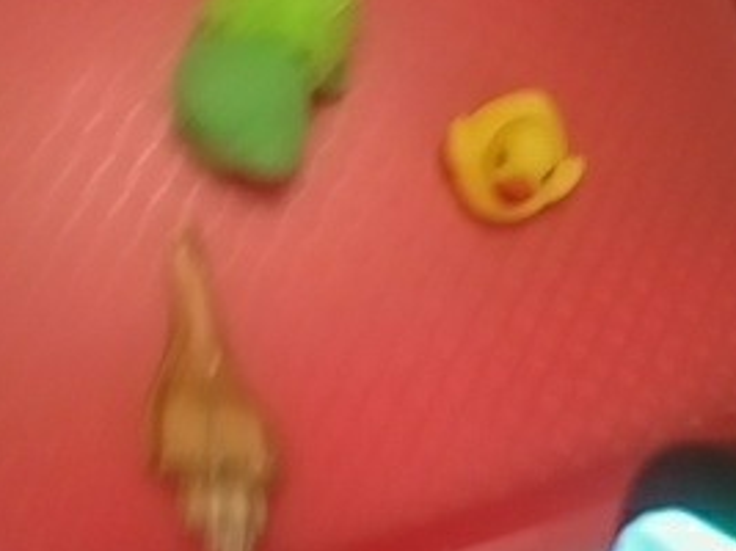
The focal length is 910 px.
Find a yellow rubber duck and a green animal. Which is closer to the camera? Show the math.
Yellow rubber duck: at (511, 163), depth ≈ 23.3 cm
Green animal: at (266, 53), depth ≈ 21.2 cm
Depths: 21.2 < 23.3
Closer: green animal
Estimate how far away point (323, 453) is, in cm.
23.8
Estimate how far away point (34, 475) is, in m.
0.233
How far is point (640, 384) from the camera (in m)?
0.246
